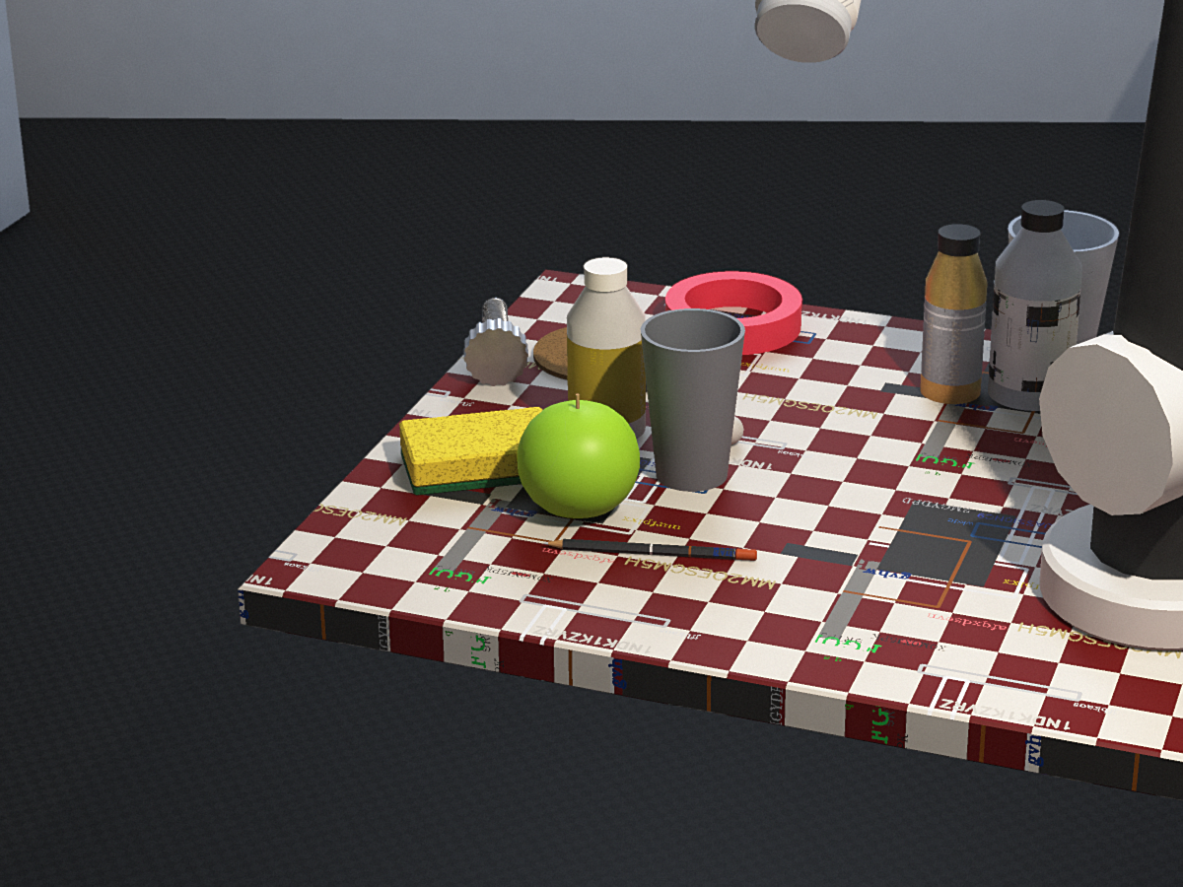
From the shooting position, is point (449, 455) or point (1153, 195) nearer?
point (1153, 195)

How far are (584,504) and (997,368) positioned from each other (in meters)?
0.36

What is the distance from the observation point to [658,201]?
4139 mm

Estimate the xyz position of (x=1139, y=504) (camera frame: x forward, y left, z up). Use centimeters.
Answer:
(158.3, -32.9, -3.6)

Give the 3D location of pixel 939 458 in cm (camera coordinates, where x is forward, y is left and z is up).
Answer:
(185.5, -24.5, -1.1)

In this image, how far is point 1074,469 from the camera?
162.0cm

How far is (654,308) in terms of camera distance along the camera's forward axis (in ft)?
6.86

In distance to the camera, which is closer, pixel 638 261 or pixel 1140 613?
pixel 1140 613

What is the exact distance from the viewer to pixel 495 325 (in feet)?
6.41

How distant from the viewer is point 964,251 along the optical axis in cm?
188.6

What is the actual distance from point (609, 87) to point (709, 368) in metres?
2.74

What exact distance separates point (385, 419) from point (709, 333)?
1.68 meters

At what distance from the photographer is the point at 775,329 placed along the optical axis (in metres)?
2.01

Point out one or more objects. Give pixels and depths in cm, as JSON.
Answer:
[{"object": "sponge", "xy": [463, 450], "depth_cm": 181.5}, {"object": "bottle", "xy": [607, 344], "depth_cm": 184.3}]

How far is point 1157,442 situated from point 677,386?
0.35 meters

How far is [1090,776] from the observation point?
1543 millimetres

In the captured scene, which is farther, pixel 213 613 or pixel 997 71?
pixel 997 71

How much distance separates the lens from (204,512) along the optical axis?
3235mm
